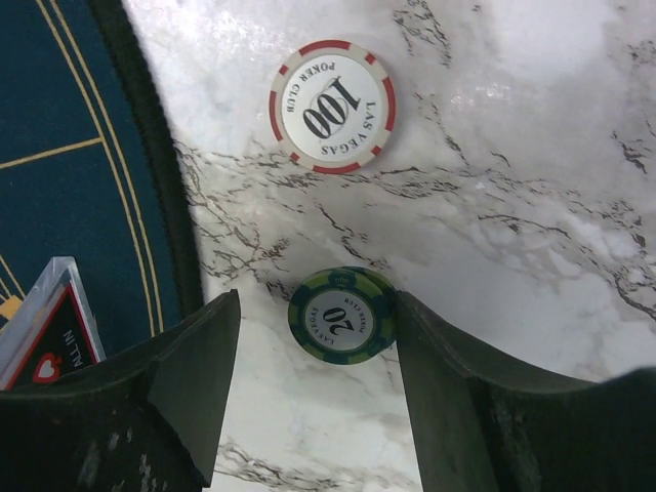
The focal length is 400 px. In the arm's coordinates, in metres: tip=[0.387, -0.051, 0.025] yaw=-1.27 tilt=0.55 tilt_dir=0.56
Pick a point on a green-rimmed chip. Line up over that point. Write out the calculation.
Green-rimmed chip: at (340, 313)
Where the gripper would land: (316, 299)
Offset right in the picture ≈ 0.010 m
Offset up in the picture ≈ -0.006 m
Picture right, in the arm's axes = (cos(yaw), sin(yaw)) = (cos(-1.27), sin(-1.27)) = (0.296, -0.955)
Picture up, in the arm's axes = (-sin(yaw), cos(yaw)) = (0.955, 0.296)
Move = offset right × picture right + offset up × picture up = 0.010 × (0.296, -0.955) + (-0.006) × (0.955, 0.296) = (-0.003, -0.011) m
Target = tip + move = (0.387, -0.051) + (-0.003, -0.011) = (0.384, -0.062) m
Length of the move = √((-0.003)² + (-0.011)²) = 0.011 m
Lined up already (within 0.02 m)? 0.011 < 0.02, so yes
